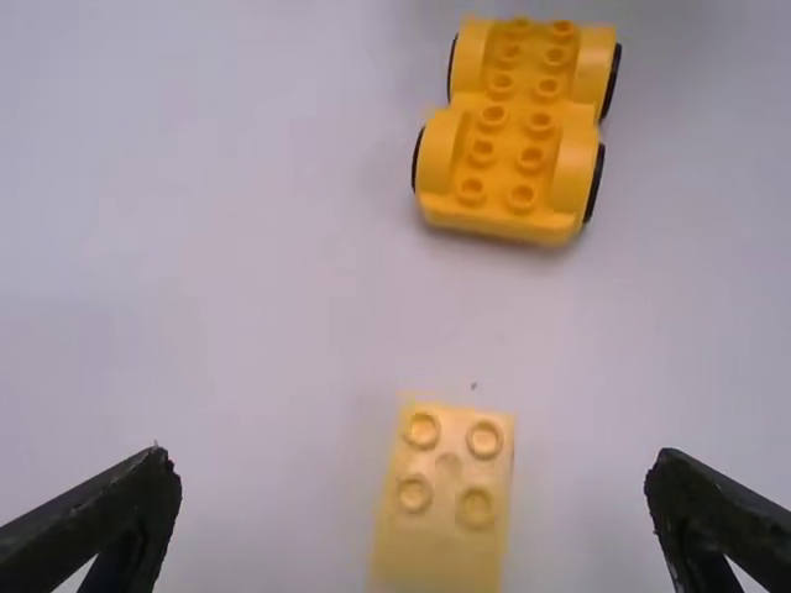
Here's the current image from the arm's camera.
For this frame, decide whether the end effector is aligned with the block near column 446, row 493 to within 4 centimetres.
Yes

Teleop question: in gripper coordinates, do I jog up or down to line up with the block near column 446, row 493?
Down

